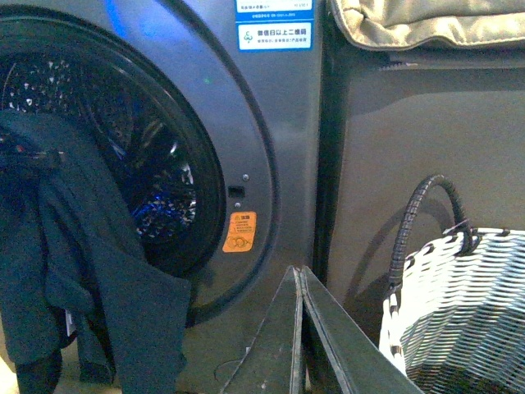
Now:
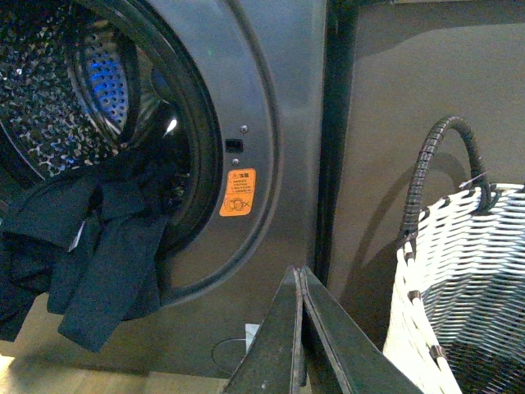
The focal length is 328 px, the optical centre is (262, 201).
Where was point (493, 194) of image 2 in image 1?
[474, 237]
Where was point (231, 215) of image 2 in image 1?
[233, 251]
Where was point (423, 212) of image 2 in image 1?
[409, 261]
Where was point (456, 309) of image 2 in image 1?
[444, 335]
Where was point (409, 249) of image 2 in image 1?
[394, 302]
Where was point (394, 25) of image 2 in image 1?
[384, 88]
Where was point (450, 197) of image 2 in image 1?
[434, 243]
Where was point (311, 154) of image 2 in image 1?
[308, 199]
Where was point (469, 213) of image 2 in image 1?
[453, 255]
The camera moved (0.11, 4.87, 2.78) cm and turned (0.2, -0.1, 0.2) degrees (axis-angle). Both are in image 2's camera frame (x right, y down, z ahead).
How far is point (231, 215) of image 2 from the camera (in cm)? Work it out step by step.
In image 1: (233, 251)
Lens distortion: small
With the camera's turn undone = (233, 251) rotated by (-0.2, 0.1, -0.2) degrees = (234, 252)
Shift in y = 252 - 215 = 37 px
Pixels from centre = 252 - 201 = 51 px
Depth = (focal length * move down - pixels from centre * move ahead) / shift = (328 * 4.87 - 51 * 2.78) / 37 = (1597.36 - 141.78) / 37 = 1455.58 / 37 = 39.3 cm
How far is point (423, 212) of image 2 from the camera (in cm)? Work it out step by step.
In image 1: (409, 261)
Lens distortion: small
With the camera's turn undone = (409, 261) rotated by (-0.2, 0.1, -0.2) degrees = (410, 262)
Shift in y = 262 - 212 = 50 px
Pixels from centre = 262 - 201 = 61 px
Depth = (focal length * move down - pixels from centre * move ahead) / shift = (328 * 4.87 - 61 * 2.78) / 50 = (1597.36 - 169.58) / 50 = 1427.78 / 50 = 28.6 cm
